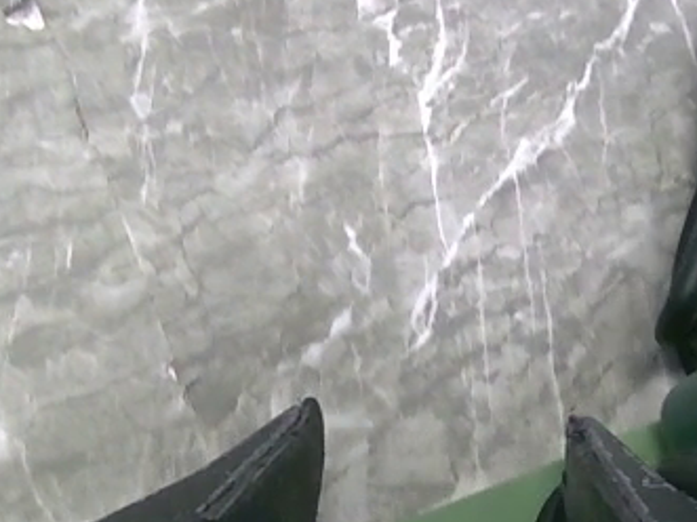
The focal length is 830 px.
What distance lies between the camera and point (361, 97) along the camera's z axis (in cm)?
23.9

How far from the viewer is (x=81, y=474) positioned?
17.2 centimetres

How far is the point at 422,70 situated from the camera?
250 millimetres

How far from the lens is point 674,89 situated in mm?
276

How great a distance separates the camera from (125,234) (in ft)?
0.659

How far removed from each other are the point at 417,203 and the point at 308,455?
3.93 inches

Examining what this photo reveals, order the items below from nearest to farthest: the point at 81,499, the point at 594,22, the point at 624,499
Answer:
the point at 624,499
the point at 81,499
the point at 594,22

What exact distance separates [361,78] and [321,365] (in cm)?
9.0

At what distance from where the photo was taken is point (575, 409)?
0.206 meters

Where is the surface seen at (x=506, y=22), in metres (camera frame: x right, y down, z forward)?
(0.052, -0.077, 0.270)

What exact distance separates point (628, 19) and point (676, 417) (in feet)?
0.583

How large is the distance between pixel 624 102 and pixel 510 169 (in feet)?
0.187

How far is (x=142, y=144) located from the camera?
8.43 inches

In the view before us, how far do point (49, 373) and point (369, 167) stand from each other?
96 millimetres

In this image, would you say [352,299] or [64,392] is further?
[352,299]

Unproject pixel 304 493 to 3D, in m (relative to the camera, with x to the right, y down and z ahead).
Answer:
(-0.007, 0.039, 0.138)

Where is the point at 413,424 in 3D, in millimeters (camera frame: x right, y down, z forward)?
(16, 39, 194)

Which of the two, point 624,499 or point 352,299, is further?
point 352,299

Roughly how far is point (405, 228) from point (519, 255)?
33mm

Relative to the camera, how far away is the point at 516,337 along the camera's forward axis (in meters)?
0.212

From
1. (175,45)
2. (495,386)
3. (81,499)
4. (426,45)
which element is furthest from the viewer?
(426,45)

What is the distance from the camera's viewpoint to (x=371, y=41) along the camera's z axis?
0.822 ft

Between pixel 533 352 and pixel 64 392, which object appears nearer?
pixel 64 392
